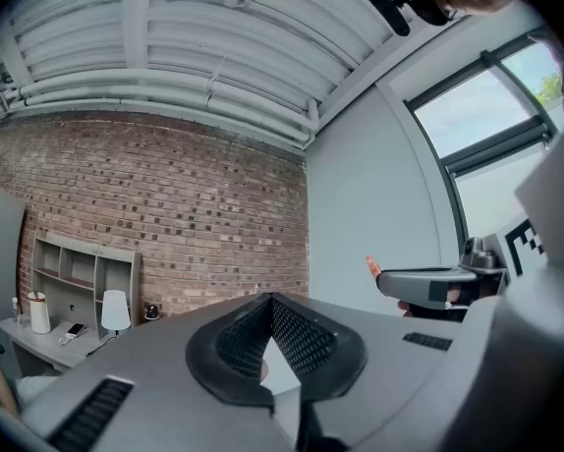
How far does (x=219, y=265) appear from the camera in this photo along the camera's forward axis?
98.4 centimetres

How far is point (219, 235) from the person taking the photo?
1.024 meters

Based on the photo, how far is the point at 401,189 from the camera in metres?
0.818

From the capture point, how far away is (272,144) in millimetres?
1454

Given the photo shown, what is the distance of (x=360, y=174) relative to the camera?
1.087 meters

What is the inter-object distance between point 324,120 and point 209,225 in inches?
57.63

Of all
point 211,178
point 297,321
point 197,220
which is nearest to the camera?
point 297,321

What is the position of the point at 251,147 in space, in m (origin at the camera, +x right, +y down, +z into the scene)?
(-0.290, -0.756, 1.306)

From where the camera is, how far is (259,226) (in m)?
1.208

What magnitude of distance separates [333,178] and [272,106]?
2.643 feet

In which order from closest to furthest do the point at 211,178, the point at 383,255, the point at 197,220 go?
the point at 383,255 < the point at 197,220 < the point at 211,178

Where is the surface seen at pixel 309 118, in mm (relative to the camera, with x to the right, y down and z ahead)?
(281, -1054, 1261)

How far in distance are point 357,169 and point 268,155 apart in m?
0.837

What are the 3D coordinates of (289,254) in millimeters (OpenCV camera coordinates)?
(67, 258, 1305)

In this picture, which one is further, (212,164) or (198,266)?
(212,164)

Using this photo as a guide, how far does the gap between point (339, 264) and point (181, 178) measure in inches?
55.03

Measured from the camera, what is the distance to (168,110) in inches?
34.14

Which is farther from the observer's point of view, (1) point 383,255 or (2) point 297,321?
(1) point 383,255

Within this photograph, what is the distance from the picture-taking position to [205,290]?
2.954 feet

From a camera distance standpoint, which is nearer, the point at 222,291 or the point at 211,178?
the point at 222,291

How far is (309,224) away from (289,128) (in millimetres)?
941

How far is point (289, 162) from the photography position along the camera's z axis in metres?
1.522

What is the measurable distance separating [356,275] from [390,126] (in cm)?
115.6
